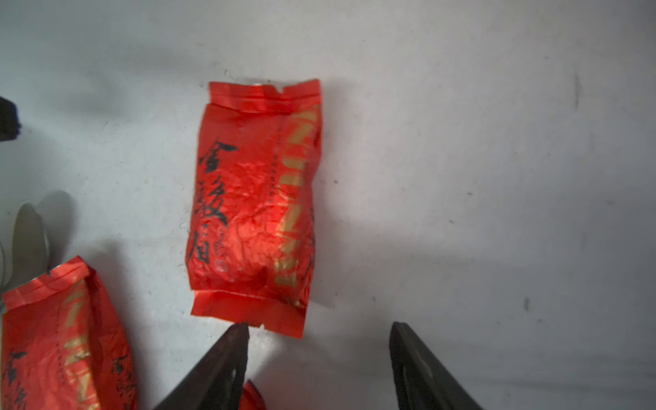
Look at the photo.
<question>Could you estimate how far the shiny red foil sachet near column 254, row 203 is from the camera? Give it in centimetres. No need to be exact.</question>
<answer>approximately 8 centimetres</answer>
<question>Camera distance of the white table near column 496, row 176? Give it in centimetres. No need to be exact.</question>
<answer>approximately 10 centimetres</answer>
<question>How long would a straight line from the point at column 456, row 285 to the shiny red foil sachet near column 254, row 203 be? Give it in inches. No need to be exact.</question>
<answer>approximately 4 inches</answer>
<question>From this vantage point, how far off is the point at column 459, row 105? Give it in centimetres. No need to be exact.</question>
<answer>approximately 10 centimetres</answer>
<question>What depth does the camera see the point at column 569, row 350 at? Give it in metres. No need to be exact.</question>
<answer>approximately 0.09 metres</answer>
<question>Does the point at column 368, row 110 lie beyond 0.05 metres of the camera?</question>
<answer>yes</answer>
